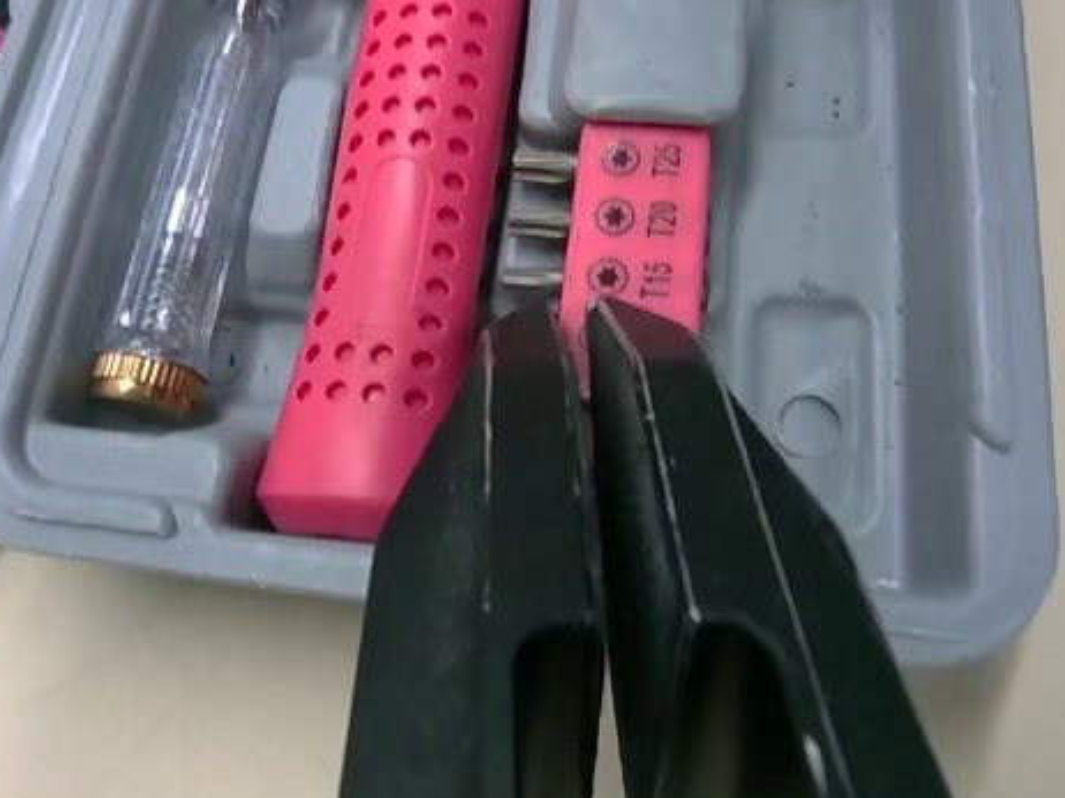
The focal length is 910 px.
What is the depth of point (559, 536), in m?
0.061
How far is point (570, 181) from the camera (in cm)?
11.2
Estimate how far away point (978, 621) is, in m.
0.080
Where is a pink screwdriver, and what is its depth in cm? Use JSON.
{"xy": [390, 328], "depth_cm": 10.1}
